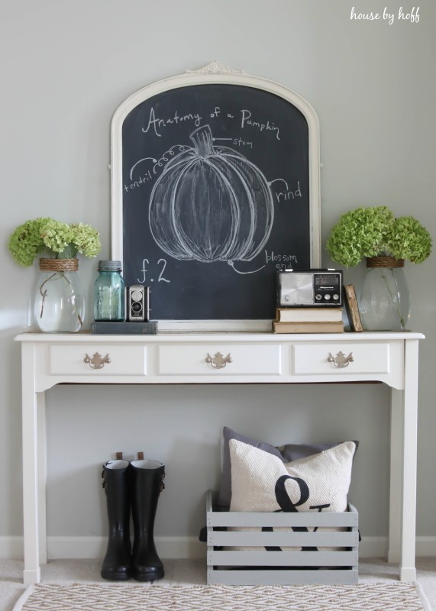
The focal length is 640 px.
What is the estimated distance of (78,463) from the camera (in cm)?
258

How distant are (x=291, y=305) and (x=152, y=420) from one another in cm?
74

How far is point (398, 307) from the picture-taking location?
2.46m

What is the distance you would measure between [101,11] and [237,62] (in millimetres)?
564

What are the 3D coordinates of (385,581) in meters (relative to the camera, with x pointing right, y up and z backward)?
(0.61, -1.00, -2.32)

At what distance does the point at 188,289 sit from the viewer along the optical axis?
99.4 inches

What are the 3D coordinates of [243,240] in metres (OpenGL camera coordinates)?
(0.10, 0.26, -2.53)

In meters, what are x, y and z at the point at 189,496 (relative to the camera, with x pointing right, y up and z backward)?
(-0.11, -0.77, -2.59)

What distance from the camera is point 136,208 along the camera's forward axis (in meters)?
2.52

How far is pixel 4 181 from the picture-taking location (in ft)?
8.30

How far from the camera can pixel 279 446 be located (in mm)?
2580

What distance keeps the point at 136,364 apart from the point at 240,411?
537mm

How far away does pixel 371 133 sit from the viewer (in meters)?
2.54

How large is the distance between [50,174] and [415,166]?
144 centimetres

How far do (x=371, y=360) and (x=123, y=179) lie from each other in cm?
117

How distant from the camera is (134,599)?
2199mm

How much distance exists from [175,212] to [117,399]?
0.78m

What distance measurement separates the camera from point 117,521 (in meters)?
2.40
